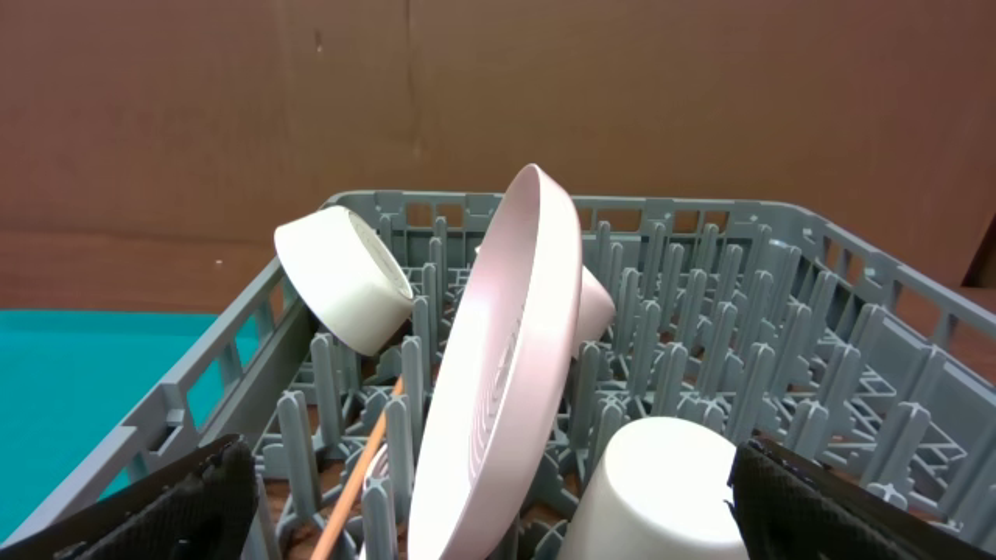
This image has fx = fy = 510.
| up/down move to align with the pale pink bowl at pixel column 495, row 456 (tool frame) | 3.2cm down |
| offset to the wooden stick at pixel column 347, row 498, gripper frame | 7.3cm to the left / 13.4cm down / 11.1cm forward |
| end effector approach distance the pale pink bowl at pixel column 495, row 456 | 3.5cm |
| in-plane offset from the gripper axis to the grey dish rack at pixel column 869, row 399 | 27.5cm to the right / 16.3cm down |
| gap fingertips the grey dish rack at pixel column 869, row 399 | 39.3cm |
